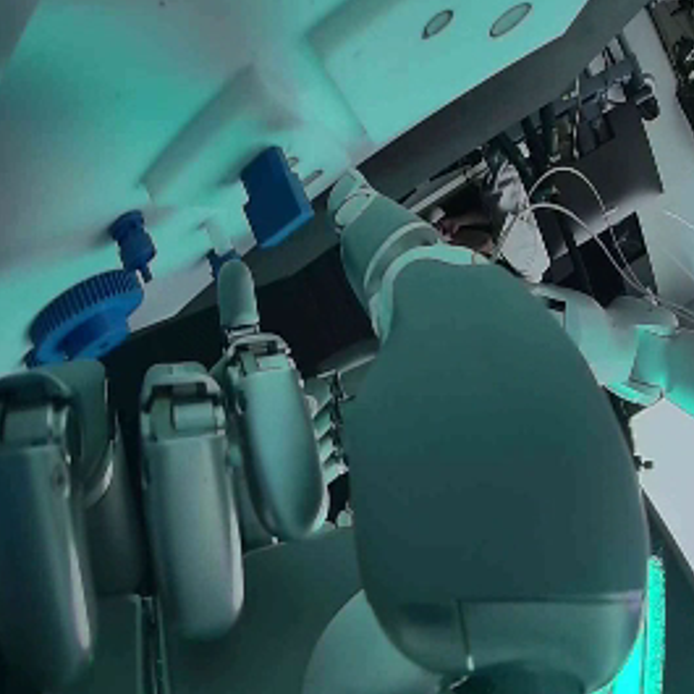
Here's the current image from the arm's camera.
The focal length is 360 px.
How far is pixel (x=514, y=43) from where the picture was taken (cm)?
15
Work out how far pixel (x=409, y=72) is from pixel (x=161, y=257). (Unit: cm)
14
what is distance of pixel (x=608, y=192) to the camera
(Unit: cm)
109
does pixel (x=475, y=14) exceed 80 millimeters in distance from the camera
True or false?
true
